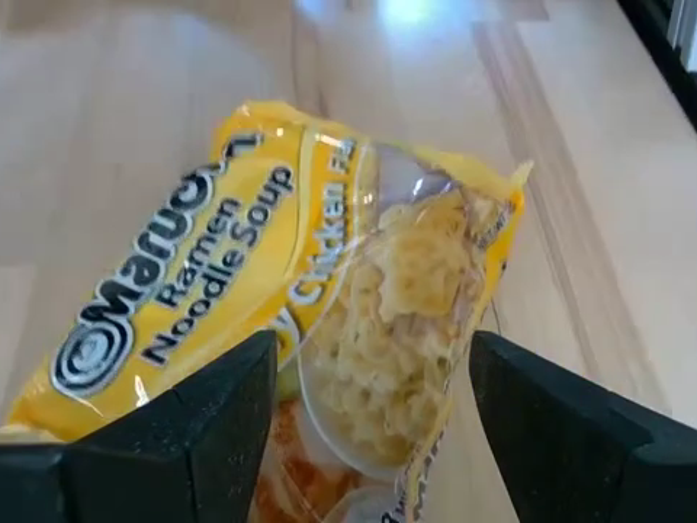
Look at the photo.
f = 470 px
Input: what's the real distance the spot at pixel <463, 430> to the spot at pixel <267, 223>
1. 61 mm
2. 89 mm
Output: 2. 89 mm
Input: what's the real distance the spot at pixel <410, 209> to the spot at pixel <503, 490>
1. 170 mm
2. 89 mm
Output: 2. 89 mm
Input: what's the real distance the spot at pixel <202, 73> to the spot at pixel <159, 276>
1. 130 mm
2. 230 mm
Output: 1. 130 mm
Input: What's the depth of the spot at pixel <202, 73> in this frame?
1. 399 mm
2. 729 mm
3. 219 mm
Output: 3. 219 mm
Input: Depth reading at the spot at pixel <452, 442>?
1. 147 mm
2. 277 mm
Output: 1. 147 mm
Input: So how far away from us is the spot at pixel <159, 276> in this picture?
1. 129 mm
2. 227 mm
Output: 1. 129 mm
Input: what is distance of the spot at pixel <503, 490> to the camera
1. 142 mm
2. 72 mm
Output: 1. 142 mm
